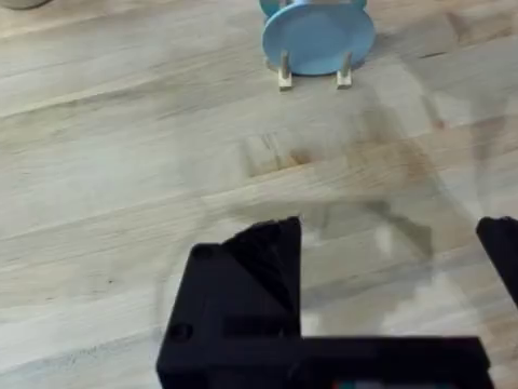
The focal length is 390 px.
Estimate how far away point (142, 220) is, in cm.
44.6
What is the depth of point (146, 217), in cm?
44.6
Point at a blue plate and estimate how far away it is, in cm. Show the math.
Position in the image: (319, 31)
Edges: (263, 39), (373, 39)
Span in the image = 373 - 263 = 110 px
Real span ≈ 11.2 cm
Depth = focal length × real span / span in the image = 390 × 11.2 / 110 = 39.7 cm
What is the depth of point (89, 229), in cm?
44.4
